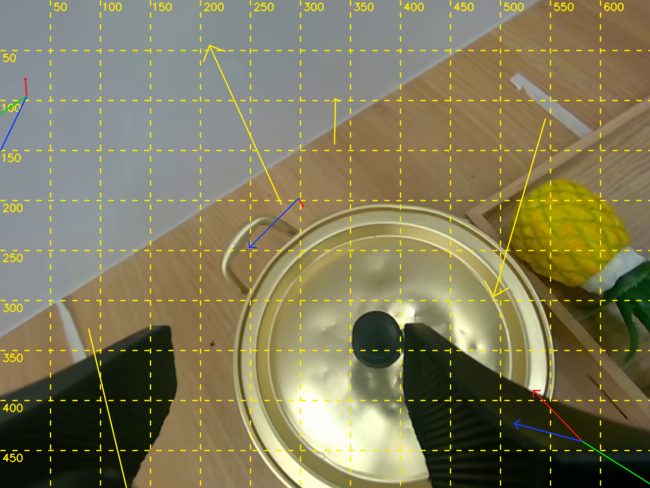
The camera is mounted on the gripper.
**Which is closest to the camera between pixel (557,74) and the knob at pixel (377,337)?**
knob at pixel (377,337)

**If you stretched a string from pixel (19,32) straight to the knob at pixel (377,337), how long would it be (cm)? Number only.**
22.8

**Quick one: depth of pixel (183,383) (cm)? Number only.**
31.0

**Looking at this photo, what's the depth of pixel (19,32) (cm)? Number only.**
19.7

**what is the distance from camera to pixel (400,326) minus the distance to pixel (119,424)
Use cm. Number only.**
13.0

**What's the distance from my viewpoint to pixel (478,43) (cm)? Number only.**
38.0

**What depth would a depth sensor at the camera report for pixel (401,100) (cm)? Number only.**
37.2

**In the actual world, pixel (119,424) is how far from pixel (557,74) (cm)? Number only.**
40.6

